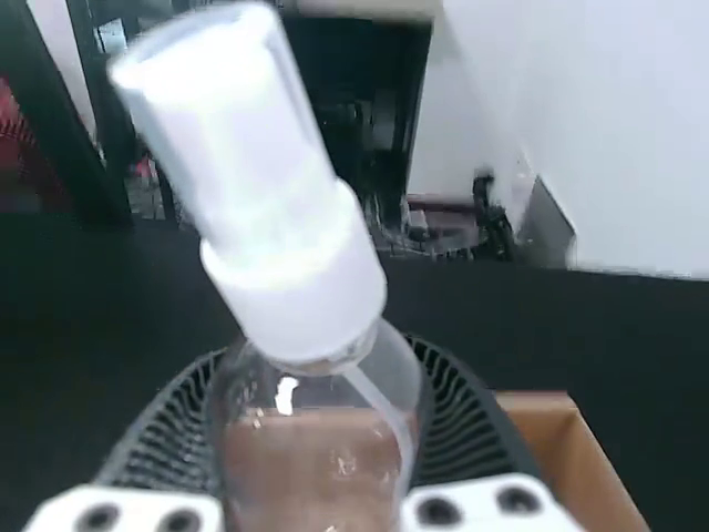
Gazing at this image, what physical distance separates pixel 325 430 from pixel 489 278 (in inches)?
10.04

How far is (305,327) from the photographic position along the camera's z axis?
8.3 centimetres

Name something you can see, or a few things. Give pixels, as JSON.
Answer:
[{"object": "clear bottle", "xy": [319, 454]}]

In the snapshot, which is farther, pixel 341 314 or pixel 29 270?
pixel 29 270

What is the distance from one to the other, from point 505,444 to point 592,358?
23.2 centimetres

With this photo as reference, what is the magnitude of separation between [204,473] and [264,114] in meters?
0.062

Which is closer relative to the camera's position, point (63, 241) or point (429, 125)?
point (63, 241)

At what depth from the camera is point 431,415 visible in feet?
0.329

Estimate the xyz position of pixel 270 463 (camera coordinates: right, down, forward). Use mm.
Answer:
(-15, 39, 98)

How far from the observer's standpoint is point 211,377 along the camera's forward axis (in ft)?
0.344

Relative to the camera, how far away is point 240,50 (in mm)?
62

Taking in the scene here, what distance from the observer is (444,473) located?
89 mm

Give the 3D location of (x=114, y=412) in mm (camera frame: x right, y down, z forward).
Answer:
(-118, 77, 256)

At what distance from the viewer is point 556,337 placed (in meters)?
0.299

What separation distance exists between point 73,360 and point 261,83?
0.267m

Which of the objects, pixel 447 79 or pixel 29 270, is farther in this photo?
pixel 447 79

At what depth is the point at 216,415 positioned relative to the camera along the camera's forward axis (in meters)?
0.099

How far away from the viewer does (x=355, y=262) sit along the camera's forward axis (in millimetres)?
84
